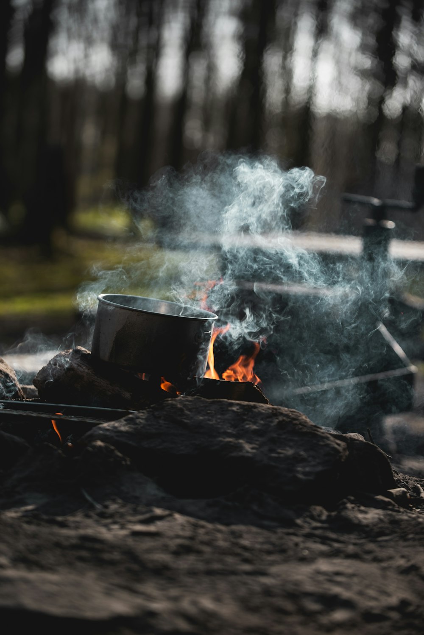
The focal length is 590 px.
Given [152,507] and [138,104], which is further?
[138,104]

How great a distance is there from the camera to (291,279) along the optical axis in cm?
520

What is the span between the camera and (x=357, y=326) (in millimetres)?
4977

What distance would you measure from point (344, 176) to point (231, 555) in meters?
9.91

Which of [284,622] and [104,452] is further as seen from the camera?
[104,452]

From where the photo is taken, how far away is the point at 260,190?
4.61 m

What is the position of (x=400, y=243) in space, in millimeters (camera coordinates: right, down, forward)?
(2405, -950, 7484)

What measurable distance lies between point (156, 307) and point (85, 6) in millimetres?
17423

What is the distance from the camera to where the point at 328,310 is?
15.9 feet

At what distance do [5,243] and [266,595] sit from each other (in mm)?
14208

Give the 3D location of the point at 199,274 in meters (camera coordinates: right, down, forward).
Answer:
(-0.11, -0.39, 5.21)

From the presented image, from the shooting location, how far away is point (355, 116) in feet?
35.2

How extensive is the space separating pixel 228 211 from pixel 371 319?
1540 millimetres

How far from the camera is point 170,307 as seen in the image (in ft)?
10.4

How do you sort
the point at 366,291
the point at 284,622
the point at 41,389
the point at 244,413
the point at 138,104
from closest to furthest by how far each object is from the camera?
the point at 284,622 → the point at 244,413 → the point at 41,389 → the point at 366,291 → the point at 138,104

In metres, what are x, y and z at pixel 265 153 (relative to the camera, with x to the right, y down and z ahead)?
(1.26, -3.86, 13.80)

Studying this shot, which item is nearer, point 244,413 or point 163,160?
point 244,413

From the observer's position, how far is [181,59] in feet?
56.6

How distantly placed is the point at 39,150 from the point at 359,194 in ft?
37.8

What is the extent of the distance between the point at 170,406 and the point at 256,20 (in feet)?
45.9

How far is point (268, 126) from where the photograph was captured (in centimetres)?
1396

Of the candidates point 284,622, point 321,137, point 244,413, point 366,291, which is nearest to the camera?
point 284,622

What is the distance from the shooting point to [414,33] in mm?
10336
